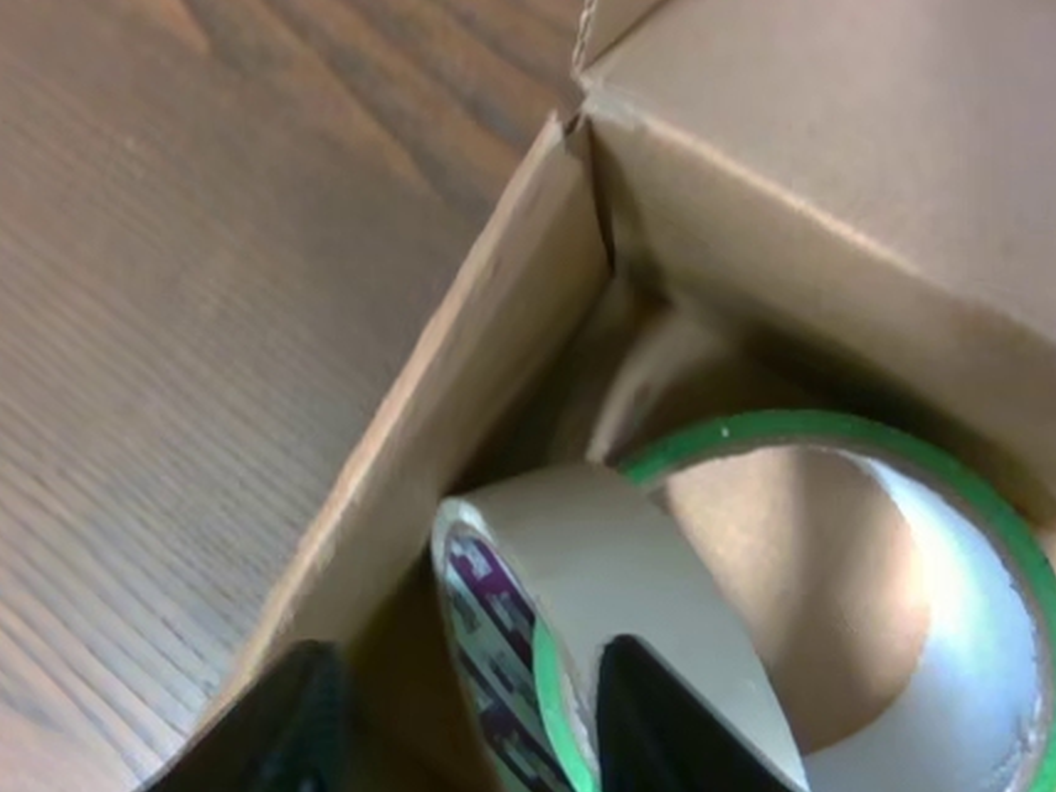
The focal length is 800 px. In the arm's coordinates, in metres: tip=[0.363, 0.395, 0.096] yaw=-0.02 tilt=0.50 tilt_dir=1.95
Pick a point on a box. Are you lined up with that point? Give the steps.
Box: at (901, 169)
Spot straight below the gripper: (520, 616)
Gap right in the image ≈ 0.052 m
Gap up in the image ≈ 0.065 m
Image right, in the arm's axes = (cos(yaw), sin(yaw)) = (cos(-0.02), sin(-0.02)) = (1.000, -0.020)
Image up, in the arm's axes = (-sin(yaw), cos(yaw)) = (0.020, 1.000)
Move = gap right × image right + gap up × image up = 0.052 × (1.000, -0.020) + 0.065 × (0.020, 1.000) = (0.053, 0.064) m
Target = tip + move = (0.363, 0.395) + (0.053, 0.064) = (0.416, 0.459) m
Length of the move = √(0.053² + 0.064²) = 0.083 m
Lined up (within 0.02 m)? 0.083 ≥ 0.02, so no
